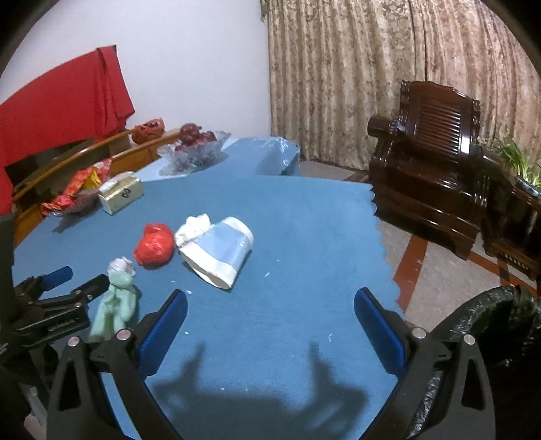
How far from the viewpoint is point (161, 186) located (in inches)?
20.01

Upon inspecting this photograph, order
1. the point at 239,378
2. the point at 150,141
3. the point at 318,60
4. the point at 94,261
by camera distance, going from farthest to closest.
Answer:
the point at 318,60, the point at 150,141, the point at 94,261, the point at 239,378

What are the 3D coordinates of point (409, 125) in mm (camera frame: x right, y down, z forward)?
(1064, -808, 1177)

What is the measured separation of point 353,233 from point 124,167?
1.32 meters

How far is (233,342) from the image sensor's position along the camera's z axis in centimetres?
17.4

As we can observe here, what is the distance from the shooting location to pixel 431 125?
106.0 cm

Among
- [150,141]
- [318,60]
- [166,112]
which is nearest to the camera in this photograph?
[150,141]

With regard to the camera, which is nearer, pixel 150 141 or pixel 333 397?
pixel 333 397

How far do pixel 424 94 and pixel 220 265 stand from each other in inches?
71.67

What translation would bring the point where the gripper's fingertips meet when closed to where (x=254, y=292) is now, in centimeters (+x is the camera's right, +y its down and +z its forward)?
(-1.9, 3.2, 9.3)

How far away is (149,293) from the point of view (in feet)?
0.74

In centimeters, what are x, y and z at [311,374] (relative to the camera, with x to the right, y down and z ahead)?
(3.4, 12.1, 14.2)

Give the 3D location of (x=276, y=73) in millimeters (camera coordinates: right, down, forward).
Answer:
(71, -1855, 1954)

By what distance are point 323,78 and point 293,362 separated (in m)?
2.30

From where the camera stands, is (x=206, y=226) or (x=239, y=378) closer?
(x=239, y=378)

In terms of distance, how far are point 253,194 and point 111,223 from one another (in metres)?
0.35

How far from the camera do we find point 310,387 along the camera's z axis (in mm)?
132

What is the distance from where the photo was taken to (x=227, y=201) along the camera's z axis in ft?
1.32

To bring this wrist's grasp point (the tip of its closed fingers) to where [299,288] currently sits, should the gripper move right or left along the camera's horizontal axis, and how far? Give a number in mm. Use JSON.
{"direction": "right", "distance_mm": 31}

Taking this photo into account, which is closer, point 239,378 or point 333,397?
point 333,397

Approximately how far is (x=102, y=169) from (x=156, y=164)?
0.30 metres

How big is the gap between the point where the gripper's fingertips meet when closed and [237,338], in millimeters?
88

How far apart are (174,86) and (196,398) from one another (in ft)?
6.50

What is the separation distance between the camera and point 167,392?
125 millimetres

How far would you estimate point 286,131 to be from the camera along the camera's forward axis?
2.28 metres

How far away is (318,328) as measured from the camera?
18.0cm

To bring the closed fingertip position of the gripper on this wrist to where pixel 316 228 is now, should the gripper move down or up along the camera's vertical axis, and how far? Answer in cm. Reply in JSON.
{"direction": "up", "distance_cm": 3.9}
